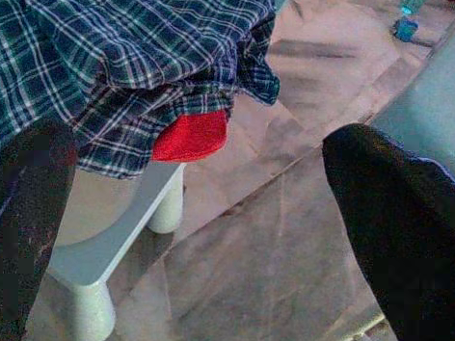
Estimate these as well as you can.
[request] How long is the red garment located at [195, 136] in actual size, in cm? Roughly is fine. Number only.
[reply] 5
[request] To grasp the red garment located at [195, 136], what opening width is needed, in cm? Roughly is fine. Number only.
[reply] 3
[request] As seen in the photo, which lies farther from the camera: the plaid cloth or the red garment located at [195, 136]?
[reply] red garment
